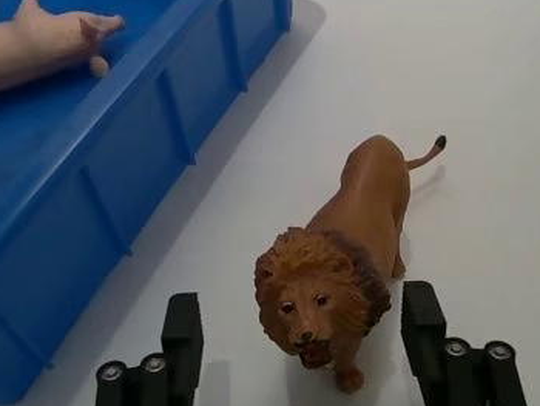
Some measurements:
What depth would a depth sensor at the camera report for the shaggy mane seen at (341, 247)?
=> 15.1 centimetres
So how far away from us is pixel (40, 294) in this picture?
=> 18.8 centimetres
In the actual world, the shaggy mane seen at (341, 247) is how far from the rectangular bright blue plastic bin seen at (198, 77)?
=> 11.4 centimetres
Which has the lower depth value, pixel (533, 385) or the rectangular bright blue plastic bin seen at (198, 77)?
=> pixel (533, 385)
